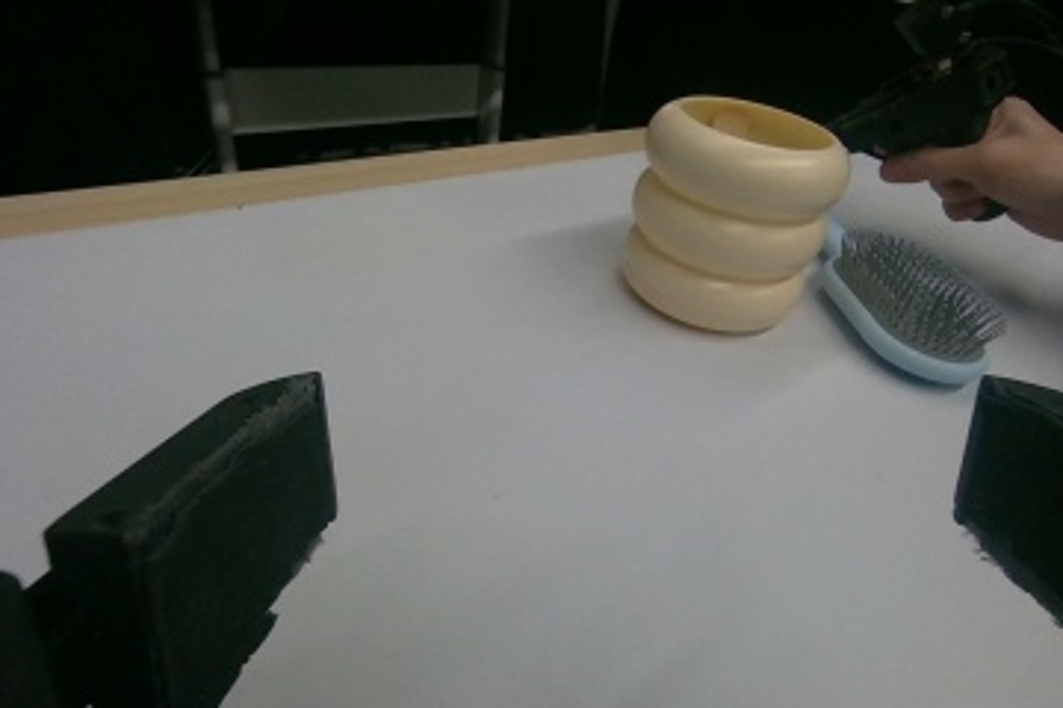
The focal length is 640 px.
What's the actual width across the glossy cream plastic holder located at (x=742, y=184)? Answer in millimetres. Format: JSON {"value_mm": 98}
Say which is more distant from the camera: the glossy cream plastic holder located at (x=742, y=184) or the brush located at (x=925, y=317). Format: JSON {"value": "brush"}
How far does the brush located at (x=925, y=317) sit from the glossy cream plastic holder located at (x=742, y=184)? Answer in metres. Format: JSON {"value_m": 0.136}
